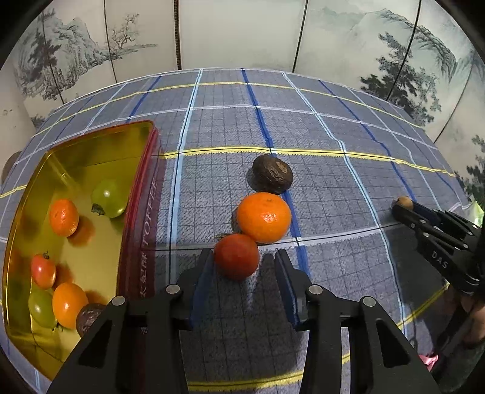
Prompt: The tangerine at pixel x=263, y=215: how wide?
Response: 3.8 cm

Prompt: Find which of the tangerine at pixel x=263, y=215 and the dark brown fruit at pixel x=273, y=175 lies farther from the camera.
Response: The dark brown fruit

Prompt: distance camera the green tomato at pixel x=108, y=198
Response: 12.5 cm

